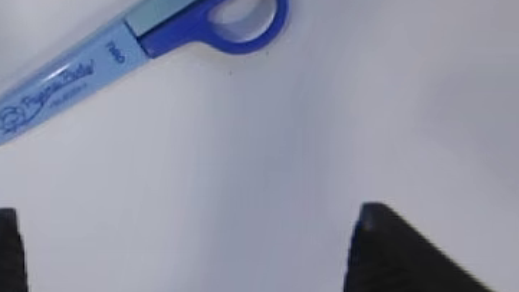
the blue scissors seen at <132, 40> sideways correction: Left 1.6cm
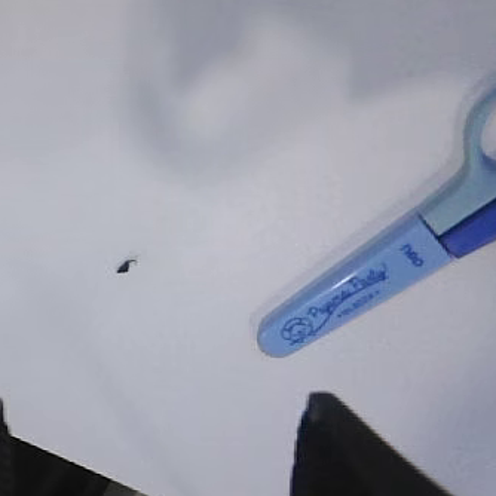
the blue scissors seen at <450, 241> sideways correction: Right 9.4cm
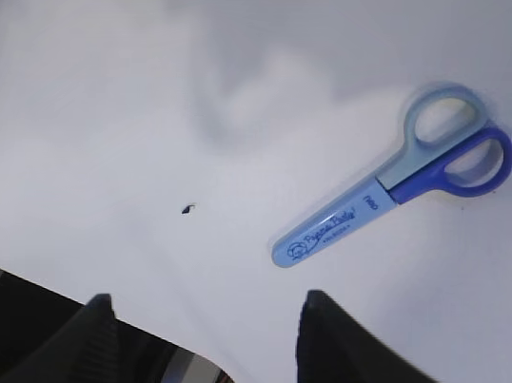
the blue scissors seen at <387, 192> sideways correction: Right 8.9cm
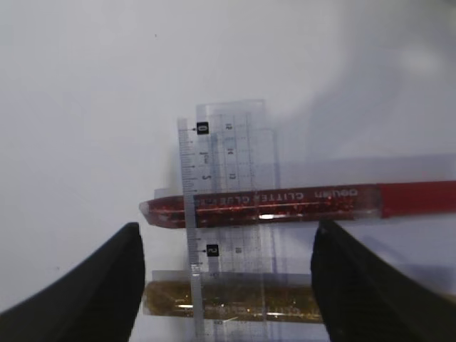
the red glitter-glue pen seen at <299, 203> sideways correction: Right 3.0cm
